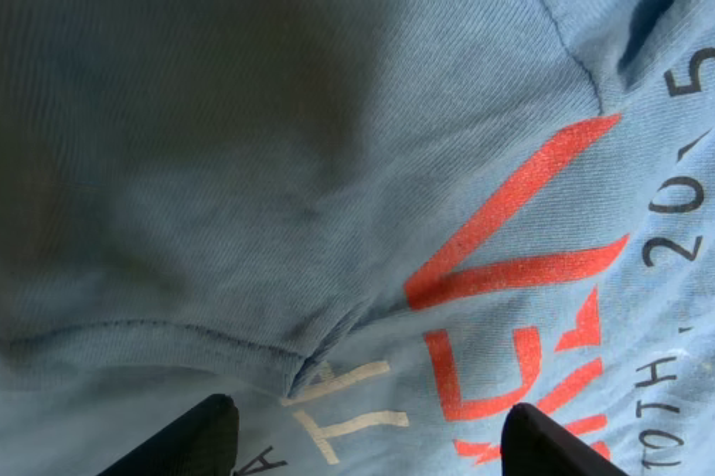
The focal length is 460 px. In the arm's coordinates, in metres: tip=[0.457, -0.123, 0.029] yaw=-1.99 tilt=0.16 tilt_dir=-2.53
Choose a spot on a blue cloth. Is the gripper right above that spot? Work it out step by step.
Blue cloth: at (370, 211)
Going straight down, the gripper lands at: (354, 320)
Error right in the picture ~ 0.005 m
Error up in the picture ~ 0.032 m
Picture right, in the arm's axes = (cos(yaw), sin(yaw)) = (cos(-1.99), sin(-1.99)) = (-0.407, -0.913)
Picture up, in the arm's axes = (-sin(yaw), cos(yaw)) = (0.913, -0.407)
Move = error right * picture right + error up * picture up = 0.005 * (-0.407, -0.913) + 0.032 * (0.913, -0.407) = (0.027, -0.018) m
Goal = tip + move = (0.457, -0.123) + (0.027, -0.018) = (0.484, -0.141) m
Length of the move = sqrt(0.027**2 + (-0.018)**2) = 0.032 m
Lined up (within 0.02 m)? 0.032 >= 0.02, so no
